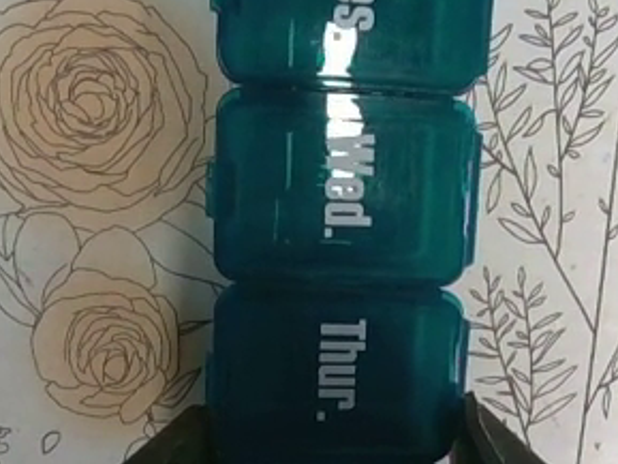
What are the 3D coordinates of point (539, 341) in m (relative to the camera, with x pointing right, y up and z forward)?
(0.043, -0.020, 0.154)

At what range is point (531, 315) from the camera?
0.153 m

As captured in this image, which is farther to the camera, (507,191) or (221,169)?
(507,191)

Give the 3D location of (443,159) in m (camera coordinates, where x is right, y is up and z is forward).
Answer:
(0.020, 0.011, 0.125)

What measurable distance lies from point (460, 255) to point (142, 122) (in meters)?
0.058

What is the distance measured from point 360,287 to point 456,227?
0.017 m

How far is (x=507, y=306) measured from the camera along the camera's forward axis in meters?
0.152

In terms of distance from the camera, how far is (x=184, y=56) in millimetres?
144

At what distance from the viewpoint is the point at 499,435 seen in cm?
12.3

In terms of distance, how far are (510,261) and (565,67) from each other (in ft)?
0.116

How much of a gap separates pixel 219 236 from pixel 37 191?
0.039 m

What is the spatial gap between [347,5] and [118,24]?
0.141 ft

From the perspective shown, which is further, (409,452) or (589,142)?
(589,142)

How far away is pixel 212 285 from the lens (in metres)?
0.148

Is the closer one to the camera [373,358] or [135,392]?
[373,358]

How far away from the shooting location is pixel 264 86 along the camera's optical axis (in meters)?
0.123

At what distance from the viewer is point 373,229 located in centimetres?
12.5

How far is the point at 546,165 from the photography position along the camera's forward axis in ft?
0.493

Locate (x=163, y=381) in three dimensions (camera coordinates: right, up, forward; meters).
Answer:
(-0.026, -0.027, 0.149)

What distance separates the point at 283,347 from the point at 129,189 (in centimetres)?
4.1

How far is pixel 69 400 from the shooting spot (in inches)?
5.85
